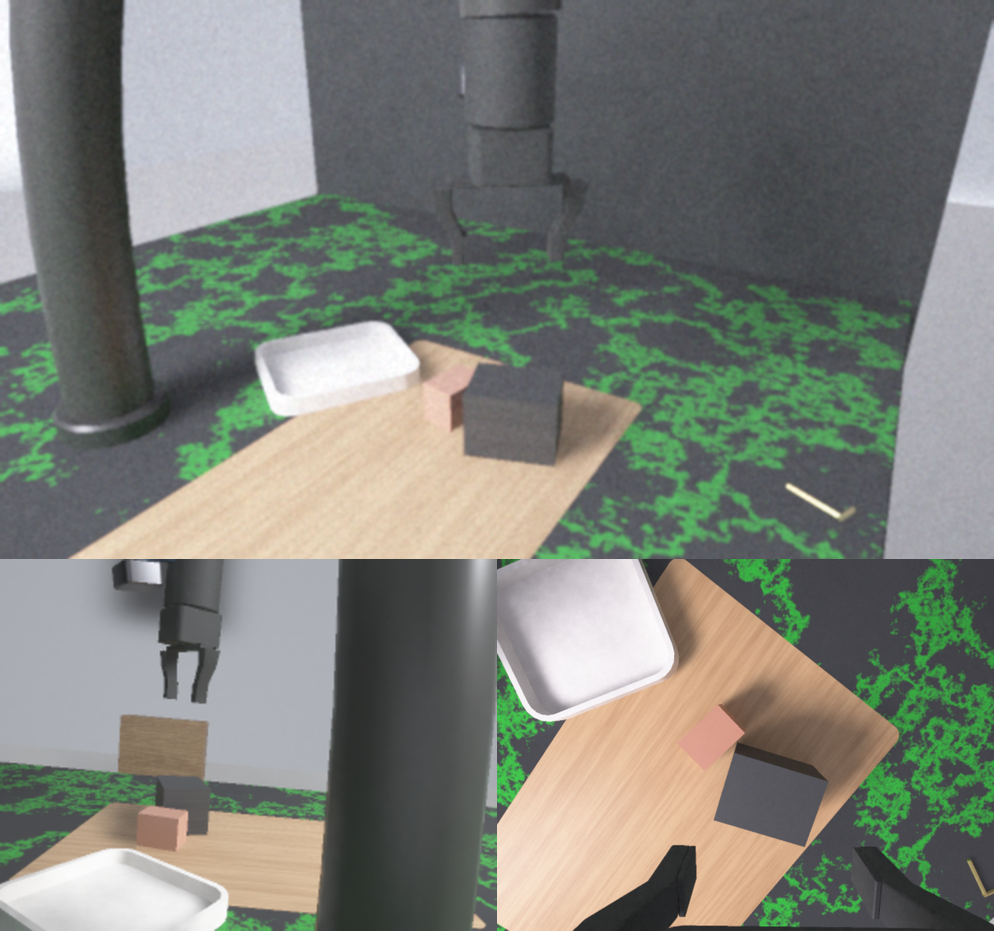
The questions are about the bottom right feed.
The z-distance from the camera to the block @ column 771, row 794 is 22 cm.
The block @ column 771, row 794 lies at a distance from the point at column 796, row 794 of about 2 cm.
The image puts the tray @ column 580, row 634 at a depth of 26 cm.
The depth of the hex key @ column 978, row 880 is 29 cm.
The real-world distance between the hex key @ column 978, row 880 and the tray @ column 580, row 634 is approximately 45 cm.
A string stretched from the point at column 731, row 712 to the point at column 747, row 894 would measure 19 cm.
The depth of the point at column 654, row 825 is 29 cm.
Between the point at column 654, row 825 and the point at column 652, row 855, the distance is 3 cm.
